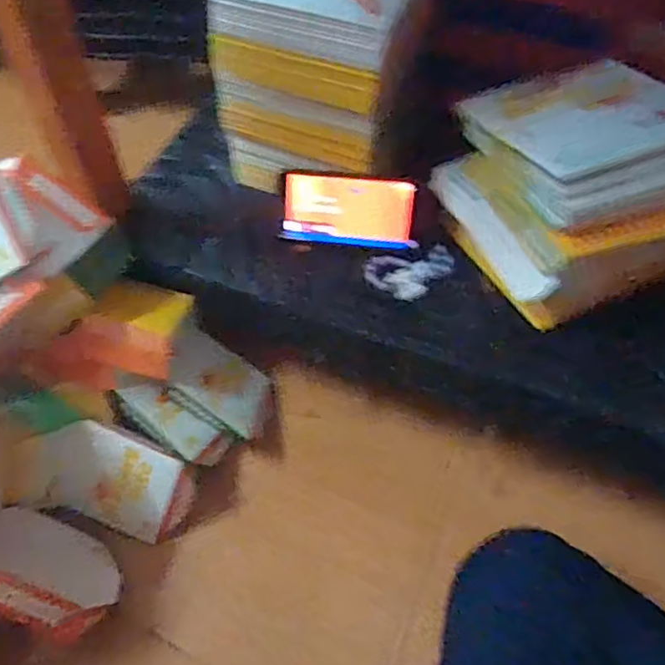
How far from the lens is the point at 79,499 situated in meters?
0.633

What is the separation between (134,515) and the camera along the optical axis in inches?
25.01

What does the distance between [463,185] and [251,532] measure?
42.1 centimetres

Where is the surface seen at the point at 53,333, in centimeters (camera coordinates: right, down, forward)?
(-27.8, 0.1, 59.7)

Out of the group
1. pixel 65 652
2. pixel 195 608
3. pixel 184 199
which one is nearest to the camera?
pixel 65 652

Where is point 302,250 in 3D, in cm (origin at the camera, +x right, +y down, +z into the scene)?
(-3.5, -9.2, 68.6)

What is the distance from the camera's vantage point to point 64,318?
596 millimetres

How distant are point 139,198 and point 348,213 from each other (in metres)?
0.250

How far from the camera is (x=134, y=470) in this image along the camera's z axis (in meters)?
0.623

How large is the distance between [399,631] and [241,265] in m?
0.391

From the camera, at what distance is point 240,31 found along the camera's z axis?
1.909 feet

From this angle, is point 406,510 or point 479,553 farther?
point 406,510

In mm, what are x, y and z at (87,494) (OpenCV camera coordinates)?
(-254, 166, 636)

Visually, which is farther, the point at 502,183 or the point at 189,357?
the point at 189,357

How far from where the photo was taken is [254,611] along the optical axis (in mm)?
635

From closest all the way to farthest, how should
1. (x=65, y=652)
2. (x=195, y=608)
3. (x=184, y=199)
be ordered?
1. (x=65, y=652)
2. (x=195, y=608)
3. (x=184, y=199)

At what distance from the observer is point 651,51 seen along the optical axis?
2.226ft

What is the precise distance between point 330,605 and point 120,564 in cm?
21.3

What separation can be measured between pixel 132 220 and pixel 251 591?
0.416 m

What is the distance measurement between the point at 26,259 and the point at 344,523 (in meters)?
0.413

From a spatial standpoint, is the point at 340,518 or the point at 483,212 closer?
the point at 483,212

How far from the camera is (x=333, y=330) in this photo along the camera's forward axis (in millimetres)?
613

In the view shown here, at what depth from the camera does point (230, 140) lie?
2.267ft
